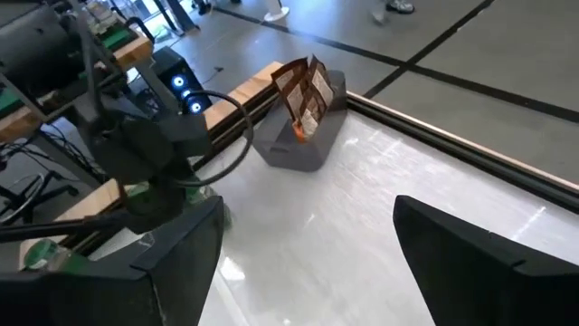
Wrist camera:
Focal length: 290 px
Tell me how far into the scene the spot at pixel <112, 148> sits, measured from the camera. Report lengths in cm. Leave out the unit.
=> 24.2
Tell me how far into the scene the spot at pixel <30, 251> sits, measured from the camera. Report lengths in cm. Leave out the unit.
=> 46.9
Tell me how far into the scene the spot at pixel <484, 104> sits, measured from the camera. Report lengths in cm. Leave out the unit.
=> 156.4
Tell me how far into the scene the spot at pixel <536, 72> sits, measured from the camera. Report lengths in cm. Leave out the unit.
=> 158.6
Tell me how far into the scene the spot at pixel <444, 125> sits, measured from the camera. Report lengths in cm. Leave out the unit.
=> 156.1
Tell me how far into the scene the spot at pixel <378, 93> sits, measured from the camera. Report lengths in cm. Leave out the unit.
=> 189.9
